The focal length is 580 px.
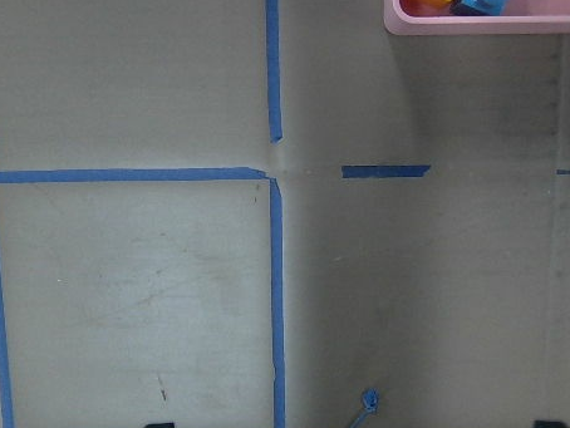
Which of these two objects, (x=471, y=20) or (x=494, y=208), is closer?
(x=471, y=20)

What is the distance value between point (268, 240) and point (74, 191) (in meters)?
0.167

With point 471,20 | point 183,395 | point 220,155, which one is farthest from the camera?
point 183,395

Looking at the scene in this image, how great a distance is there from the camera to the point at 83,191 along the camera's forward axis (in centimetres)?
49.6

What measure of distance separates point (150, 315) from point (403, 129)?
269 millimetres

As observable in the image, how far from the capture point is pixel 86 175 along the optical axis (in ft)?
1.622

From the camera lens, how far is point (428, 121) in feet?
1.577

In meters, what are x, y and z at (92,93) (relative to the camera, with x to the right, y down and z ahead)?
(-0.157, -0.098, 0.484)

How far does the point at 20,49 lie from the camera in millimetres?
481

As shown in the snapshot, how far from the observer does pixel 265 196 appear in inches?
19.42

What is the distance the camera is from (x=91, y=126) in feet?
1.602

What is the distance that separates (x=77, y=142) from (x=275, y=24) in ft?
0.623

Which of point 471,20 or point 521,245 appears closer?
point 471,20

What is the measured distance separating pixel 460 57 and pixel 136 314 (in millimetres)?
350

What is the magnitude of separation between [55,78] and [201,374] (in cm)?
27.8

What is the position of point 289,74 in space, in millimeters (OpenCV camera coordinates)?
(4, -114, 478)

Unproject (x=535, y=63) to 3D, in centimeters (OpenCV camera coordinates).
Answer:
(20.6, -12.4, 47.2)

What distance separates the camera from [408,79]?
47.6cm

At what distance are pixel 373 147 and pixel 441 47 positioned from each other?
9.8 centimetres

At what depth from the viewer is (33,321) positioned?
1.687 ft

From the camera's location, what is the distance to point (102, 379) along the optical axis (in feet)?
1.708

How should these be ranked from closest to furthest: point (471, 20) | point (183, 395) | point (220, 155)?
point (471, 20) → point (220, 155) → point (183, 395)

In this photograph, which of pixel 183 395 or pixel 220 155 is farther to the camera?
pixel 183 395
